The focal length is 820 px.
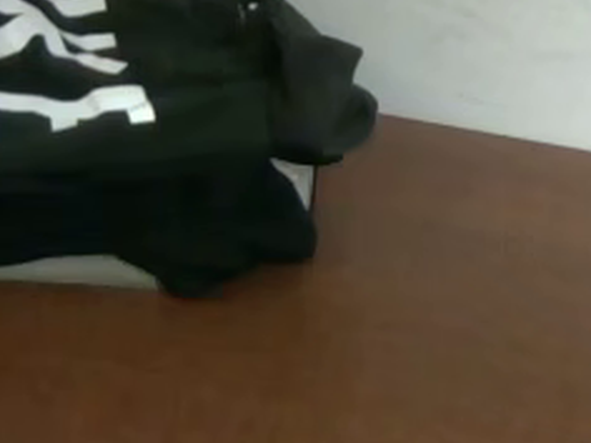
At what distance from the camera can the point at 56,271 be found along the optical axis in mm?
419

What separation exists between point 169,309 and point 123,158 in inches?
2.96

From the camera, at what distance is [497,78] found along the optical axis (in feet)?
1.959

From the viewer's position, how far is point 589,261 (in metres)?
0.466

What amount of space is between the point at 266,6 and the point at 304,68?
11.9cm

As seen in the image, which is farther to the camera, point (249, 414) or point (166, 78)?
point (166, 78)

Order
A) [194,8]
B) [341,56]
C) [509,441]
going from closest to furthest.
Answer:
[509,441] → [341,56] → [194,8]

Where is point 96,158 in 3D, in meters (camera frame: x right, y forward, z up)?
(-0.086, 0.389, 0.028)

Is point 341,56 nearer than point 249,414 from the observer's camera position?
No

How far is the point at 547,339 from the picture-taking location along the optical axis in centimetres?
39.8

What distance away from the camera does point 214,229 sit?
1.361 feet

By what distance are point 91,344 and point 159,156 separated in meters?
0.089

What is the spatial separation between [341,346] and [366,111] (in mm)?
121

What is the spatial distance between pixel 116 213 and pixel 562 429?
22.9cm

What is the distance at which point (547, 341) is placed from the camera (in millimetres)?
396

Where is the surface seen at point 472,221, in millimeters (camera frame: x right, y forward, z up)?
(110, 498, 0)

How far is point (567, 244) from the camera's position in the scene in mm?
482

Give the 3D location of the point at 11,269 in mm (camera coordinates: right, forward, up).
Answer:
(-130, 420, -23)

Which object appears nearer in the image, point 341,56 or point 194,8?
point 341,56

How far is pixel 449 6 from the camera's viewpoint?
58.2cm

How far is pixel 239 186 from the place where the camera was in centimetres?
42.1

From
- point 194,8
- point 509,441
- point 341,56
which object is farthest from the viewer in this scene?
point 194,8

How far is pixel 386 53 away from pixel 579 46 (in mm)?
144
